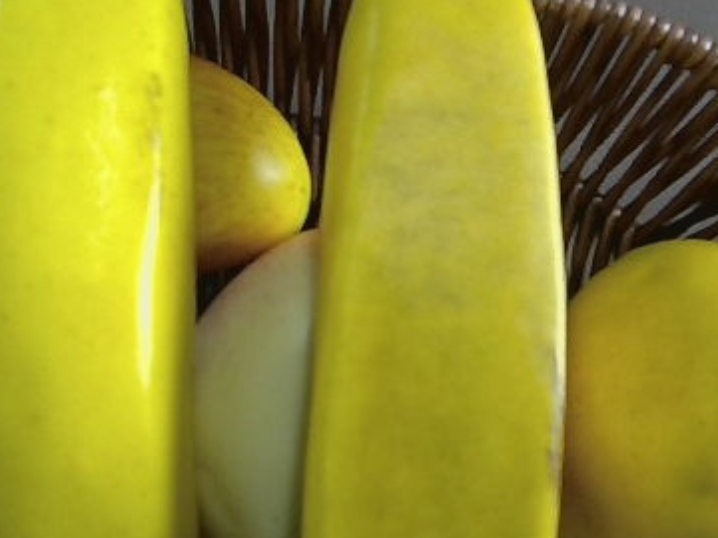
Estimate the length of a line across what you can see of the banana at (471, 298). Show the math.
True size ≈ 3.5 cm
Edge pixels: (318, 291), (563, 303)
Size in the image = √((563 - 318)² + (303 - 291)²) = 245 px
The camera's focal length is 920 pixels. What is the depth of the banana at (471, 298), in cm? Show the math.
Depth = focal length × true size / size in the image = 920 × 3.5 / 245 = 13.1 cm
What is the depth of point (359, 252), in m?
0.133
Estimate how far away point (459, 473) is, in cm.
12.6
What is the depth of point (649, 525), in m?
0.166
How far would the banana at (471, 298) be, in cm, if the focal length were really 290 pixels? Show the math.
Depth = focal length × true size / size in the image = 290 × 3.5 / 245 = 4.1 cm
